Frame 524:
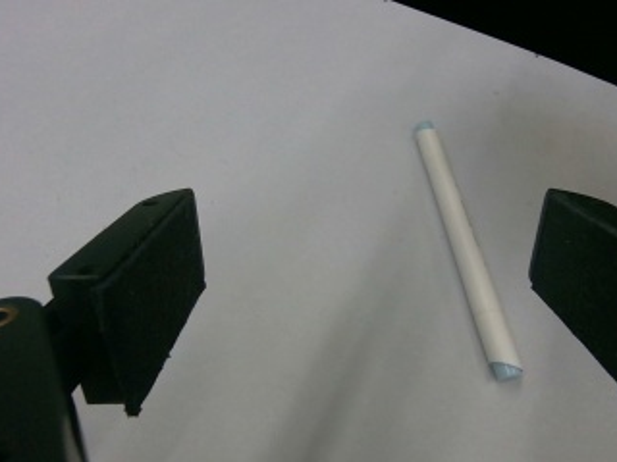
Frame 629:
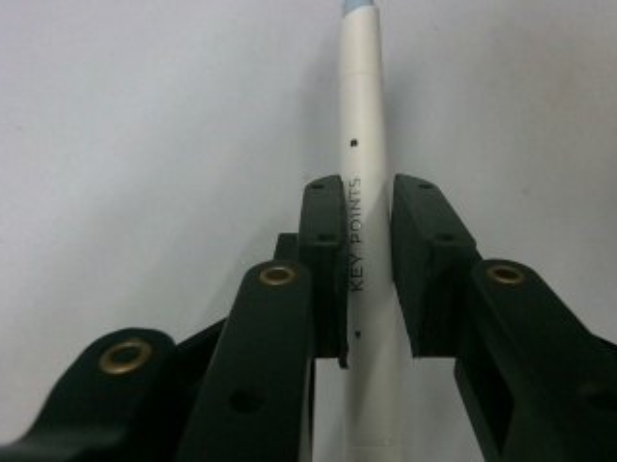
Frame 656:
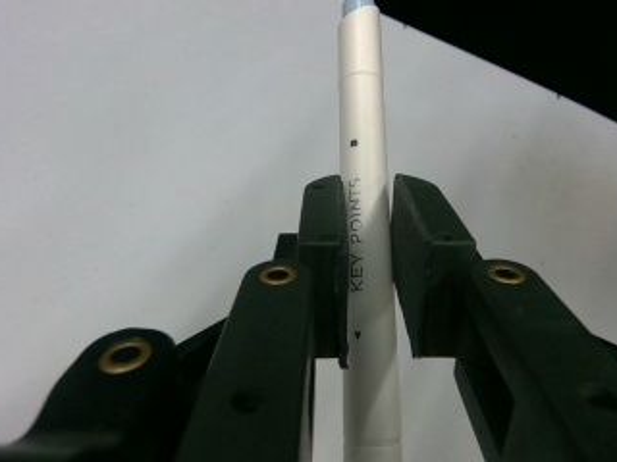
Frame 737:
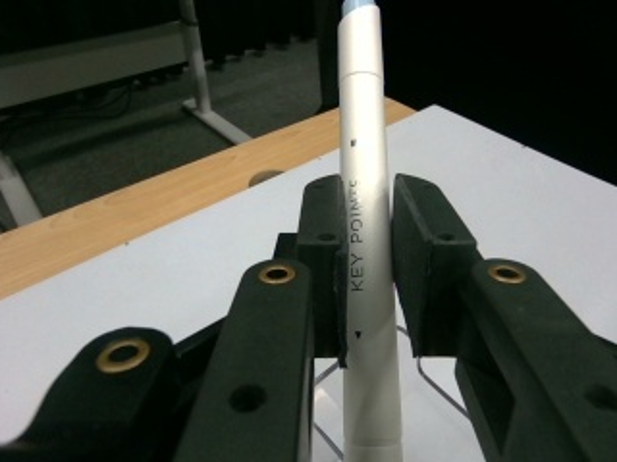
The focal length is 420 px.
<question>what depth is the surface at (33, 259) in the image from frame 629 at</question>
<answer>12.9 cm</answer>
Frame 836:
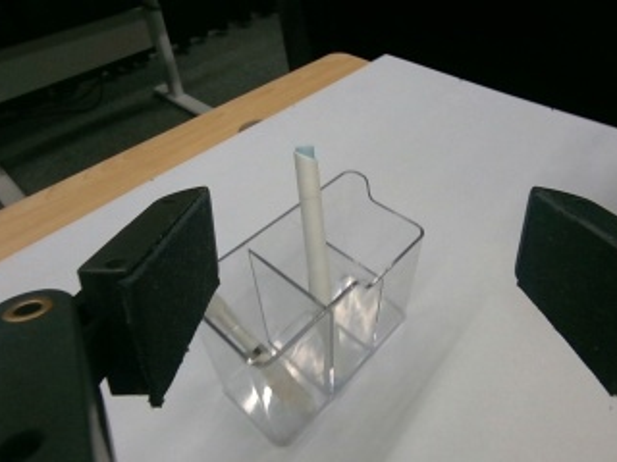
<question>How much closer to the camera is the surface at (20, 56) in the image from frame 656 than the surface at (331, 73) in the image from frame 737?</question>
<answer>119.2 cm</answer>
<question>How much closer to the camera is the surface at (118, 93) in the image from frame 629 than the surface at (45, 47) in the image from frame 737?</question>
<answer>132.1 cm</answer>
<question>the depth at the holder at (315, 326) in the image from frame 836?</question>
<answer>18.7 cm</answer>
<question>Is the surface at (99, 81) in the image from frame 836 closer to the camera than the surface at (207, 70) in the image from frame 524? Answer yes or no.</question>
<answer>no</answer>
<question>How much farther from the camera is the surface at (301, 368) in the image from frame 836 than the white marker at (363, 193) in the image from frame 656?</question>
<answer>10.3 cm</answer>
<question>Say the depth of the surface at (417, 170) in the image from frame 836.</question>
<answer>42.4 cm</answer>
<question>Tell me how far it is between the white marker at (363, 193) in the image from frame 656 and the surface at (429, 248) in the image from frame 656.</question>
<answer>2.5 cm</answer>
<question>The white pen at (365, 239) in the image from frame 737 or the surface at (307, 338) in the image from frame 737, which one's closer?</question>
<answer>the surface at (307, 338) in the image from frame 737</answer>
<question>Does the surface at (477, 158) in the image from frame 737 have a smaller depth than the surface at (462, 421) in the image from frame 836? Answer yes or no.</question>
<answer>no</answer>
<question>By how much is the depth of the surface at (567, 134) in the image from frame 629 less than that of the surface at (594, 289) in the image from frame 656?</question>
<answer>5.8 cm</answer>
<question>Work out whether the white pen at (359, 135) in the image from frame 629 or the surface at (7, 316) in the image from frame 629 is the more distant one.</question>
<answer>the surface at (7, 316) in the image from frame 629</answer>
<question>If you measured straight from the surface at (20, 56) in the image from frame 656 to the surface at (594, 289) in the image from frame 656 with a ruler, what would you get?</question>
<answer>36.3 cm</answer>
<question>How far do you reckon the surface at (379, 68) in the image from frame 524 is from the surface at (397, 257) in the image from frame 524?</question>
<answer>14.7 cm</answer>
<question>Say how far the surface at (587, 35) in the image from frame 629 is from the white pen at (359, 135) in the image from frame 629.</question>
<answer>14.1 cm</answer>
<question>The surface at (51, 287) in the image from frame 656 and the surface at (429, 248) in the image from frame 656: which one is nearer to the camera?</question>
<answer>the surface at (429, 248) in the image from frame 656</answer>
